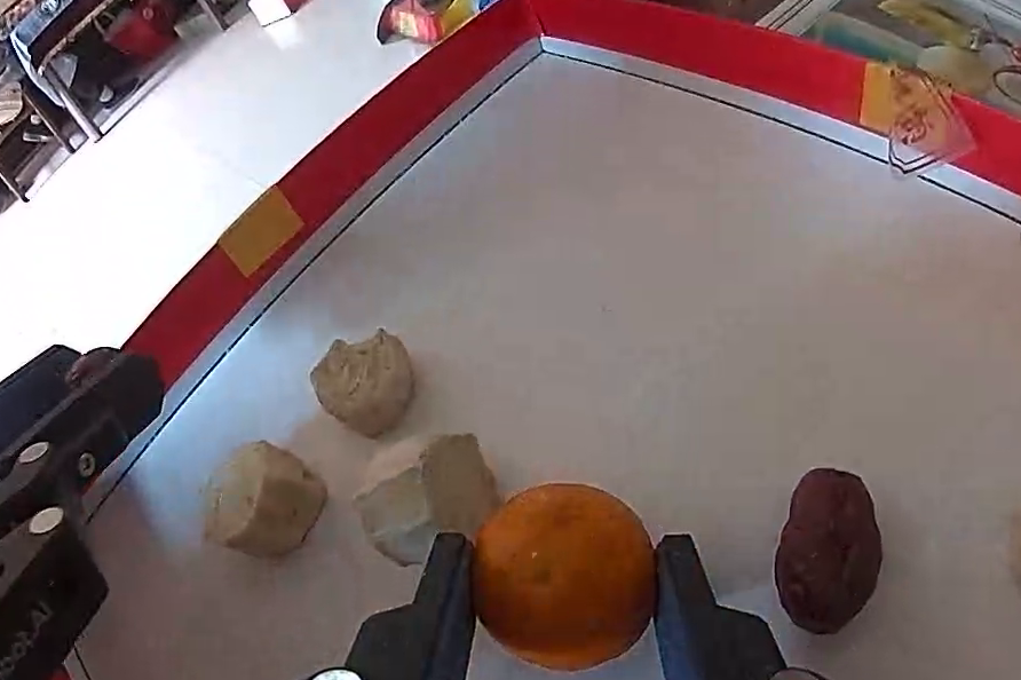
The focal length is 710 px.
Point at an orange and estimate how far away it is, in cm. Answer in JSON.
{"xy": [564, 574], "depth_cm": 10.8}
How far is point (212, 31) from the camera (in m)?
3.006
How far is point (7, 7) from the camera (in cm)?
274.9
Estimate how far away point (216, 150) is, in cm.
208.4
